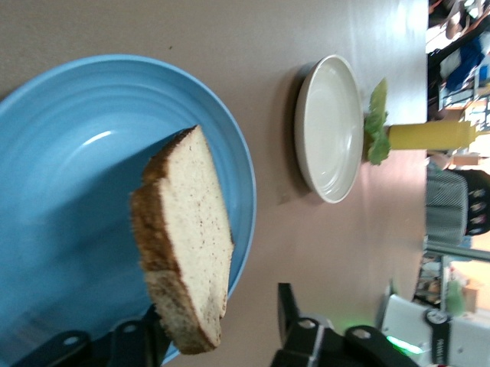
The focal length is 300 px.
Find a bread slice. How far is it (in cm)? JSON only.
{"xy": [181, 225], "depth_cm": 11.3}
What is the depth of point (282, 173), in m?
0.356
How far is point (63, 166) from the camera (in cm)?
16.8
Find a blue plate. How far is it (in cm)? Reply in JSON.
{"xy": [82, 129], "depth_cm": 17.4}
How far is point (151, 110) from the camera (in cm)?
20.6
